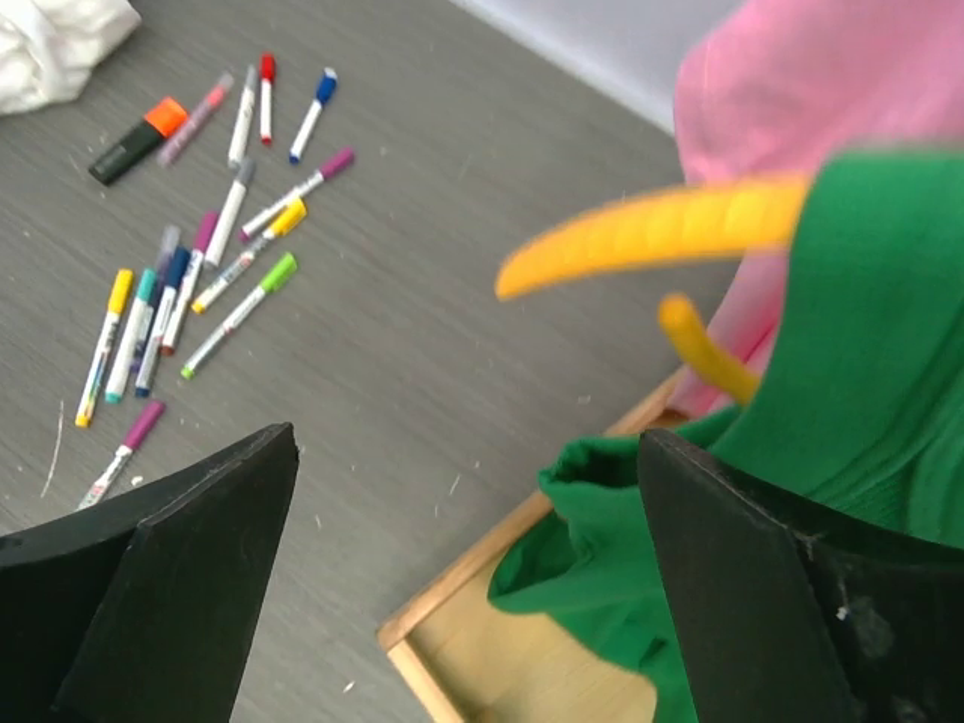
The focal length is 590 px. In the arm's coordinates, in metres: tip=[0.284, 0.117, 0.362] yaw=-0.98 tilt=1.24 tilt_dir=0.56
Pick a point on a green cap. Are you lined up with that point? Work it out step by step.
Green cap: pixel (286, 267)
Spot straight below the gripper: (432, 545)
Offset right in the picture: about -0.140 m
Offset up in the picture: about 0.241 m
Picture right, in the arm's axes = (cos(yaw), sin(yaw)) = (cos(-0.98), sin(-0.98)) = (0.557, -0.830)
Picture up, in the arm's axes = (-sin(yaw), cos(yaw)) = (0.830, 0.557)
Move = offset right * picture right + offset up * picture up = -0.140 * (0.557, -0.830) + 0.241 * (0.830, 0.557) = (0.122, 0.250) m
Target = tip + move = (0.284, 0.117) + (0.122, 0.250) = (0.406, 0.367) m
Length of the move = sqrt(0.122^2 + 0.250^2) = 0.278 m
Lined up (within 0.02 m)? 0.278 >= 0.02, so no
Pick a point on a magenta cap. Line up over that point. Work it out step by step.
Magenta cap: pixel (155, 407)
Spot straight below the gripper: (432, 545)
Offset right in the picture: about -0.234 m
Offset up in the picture: about 0.107 m
Picture right, in the arm's axes = (cos(yaw), sin(yaw)) = (cos(-0.98), sin(-0.98)) = (0.557, -0.830)
Picture up, in the arm's axes = (-sin(yaw), cos(yaw)) = (0.830, 0.557)
Move = offset right * picture right + offset up * picture up = -0.234 * (0.557, -0.830) + 0.107 * (0.830, 0.557) = (-0.042, 0.254) m
Target = tip + move = (0.284, 0.117) + (-0.042, 0.254) = (0.242, 0.371) m
Length of the move = sqrt((-0.042)^2 + 0.254^2) = 0.257 m
Already lined up (within 0.02 m)? 0.257 >= 0.02, so no
